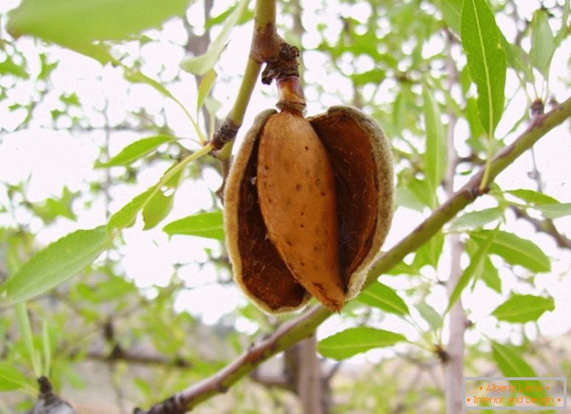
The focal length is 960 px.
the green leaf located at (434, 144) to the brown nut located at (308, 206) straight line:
9.3 cm
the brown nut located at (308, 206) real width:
3.5 cm
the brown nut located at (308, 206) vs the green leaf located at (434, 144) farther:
The green leaf
